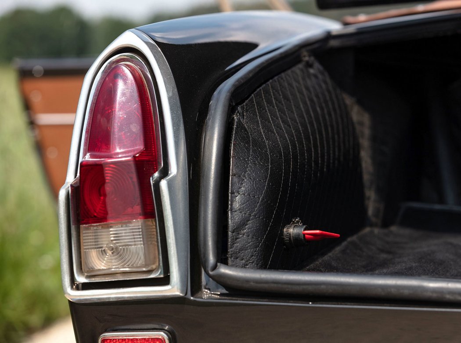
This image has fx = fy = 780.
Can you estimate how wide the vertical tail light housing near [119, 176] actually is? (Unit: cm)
8.9 centimetres.

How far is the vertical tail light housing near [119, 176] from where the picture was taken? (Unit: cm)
89.2 centimetres.

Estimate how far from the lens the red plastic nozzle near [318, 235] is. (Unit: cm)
94.5 centimetres.

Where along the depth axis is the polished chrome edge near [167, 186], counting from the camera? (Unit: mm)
874 millimetres.

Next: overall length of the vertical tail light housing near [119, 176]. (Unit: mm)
258 millimetres.

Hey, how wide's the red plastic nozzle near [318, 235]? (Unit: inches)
0.5 inches.

